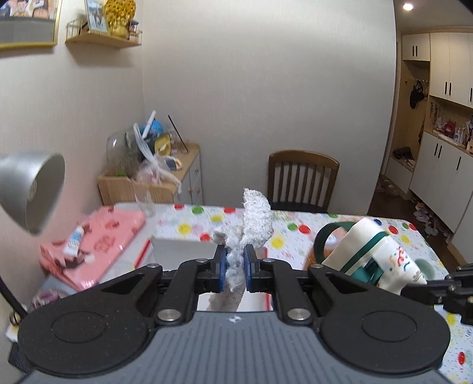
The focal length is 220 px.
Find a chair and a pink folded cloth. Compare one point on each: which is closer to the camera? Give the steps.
Chair: at (301, 180), depth ≈ 139.1 cm
Pink folded cloth: at (97, 239), depth ≈ 59.9 cm
Depths: 59.9 < 139.1
Closer to the camera: pink folded cloth
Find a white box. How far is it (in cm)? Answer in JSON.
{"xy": [183, 250], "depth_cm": 49.7}
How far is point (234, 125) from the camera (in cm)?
126.1
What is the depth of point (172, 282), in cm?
8.0
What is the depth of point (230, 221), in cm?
72.2
